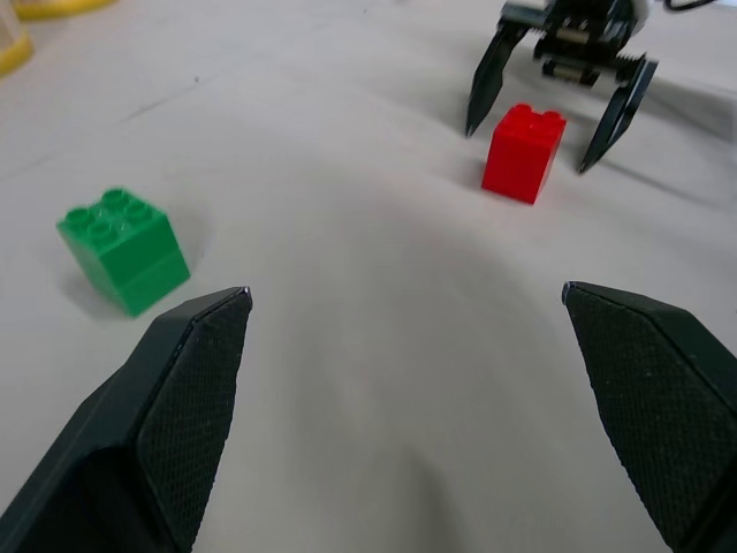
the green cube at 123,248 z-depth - 7 in
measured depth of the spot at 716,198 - 10 in
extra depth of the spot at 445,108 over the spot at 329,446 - 7 in
